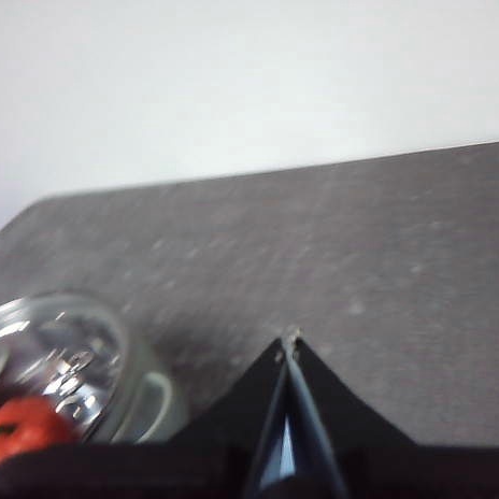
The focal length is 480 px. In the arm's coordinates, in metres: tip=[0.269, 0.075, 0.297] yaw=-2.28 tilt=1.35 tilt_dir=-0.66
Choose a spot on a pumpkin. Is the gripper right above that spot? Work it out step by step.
Pumpkin: at (16, 437)
Going straight down, the gripper lands: below the image
Offset right in the image ≈ -0.261 m
Offset up in the image ≈ 0.142 m
Image right, in the arm's axes = (cos(yaw), sin(yaw)) = (cos(-2.28), sin(-2.28)) = (-0.651, -0.759)
Image up, in the arm's axes = (-sin(yaw), cos(yaw)) = (0.759, -0.651)
Move = offset right × image right + offset up × image up = -0.261 × (-0.651, -0.759) + 0.142 × (0.759, -0.651) = (0.278, 0.106) m
Target = tip + move = (0.269, 0.075) + (0.278, 0.106) = (0.547, 0.181) m
Length of the move = √(0.278² + 0.106²) = 0.298 m
Lined up (within 0.02 m)? 0.298 ≥ 0.02, so no
